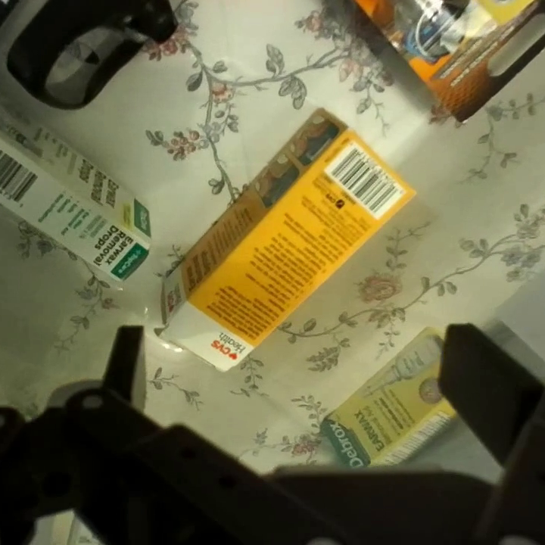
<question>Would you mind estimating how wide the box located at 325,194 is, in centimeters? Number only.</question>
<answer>6.3</answer>
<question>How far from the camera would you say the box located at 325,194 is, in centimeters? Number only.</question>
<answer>26.3</answer>
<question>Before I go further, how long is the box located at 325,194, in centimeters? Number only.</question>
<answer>13.8</answer>
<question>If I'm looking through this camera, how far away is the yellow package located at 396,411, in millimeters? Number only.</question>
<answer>360</answer>
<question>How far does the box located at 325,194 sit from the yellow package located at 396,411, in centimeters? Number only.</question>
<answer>17.3</answer>
